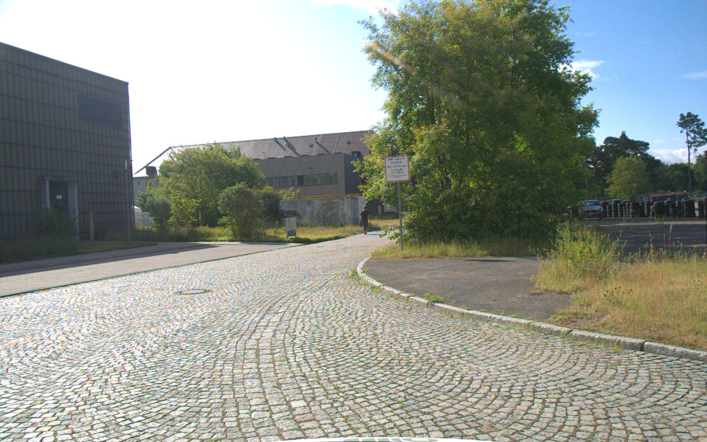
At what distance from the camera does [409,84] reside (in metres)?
20.0

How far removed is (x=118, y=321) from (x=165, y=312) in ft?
2.92

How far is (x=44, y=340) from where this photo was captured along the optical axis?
787cm

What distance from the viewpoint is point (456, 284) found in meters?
10.9

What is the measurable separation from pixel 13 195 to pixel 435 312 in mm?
29589

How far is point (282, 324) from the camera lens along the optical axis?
8.57 metres

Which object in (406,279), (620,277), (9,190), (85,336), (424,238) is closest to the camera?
(85,336)

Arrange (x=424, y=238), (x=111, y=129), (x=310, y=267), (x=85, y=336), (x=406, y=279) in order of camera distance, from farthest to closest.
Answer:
1. (x=111, y=129)
2. (x=424, y=238)
3. (x=310, y=267)
4. (x=406, y=279)
5. (x=85, y=336)

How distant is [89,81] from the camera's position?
1436 inches

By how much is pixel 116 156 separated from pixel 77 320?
106ft

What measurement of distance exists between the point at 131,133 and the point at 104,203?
5.53 meters

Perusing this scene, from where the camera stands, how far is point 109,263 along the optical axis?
824 inches

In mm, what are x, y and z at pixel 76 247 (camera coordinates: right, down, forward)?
(-11891, 1208, 24961)

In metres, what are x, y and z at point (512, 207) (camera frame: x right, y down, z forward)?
(4.79, -0.30, 18.59)

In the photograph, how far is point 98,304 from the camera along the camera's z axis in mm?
11178

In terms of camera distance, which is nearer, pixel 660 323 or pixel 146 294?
pixel 660 323

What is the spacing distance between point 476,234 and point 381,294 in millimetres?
8683

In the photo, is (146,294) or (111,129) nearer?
(146,294)

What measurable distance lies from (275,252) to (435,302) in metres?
15.3

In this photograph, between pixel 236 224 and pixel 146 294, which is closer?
pixel 146 294

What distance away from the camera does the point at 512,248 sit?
17075 mm

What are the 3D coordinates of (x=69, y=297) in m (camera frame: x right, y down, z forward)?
(-6.10, 1.59, 12.49)

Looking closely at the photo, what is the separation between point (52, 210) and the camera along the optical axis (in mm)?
30503
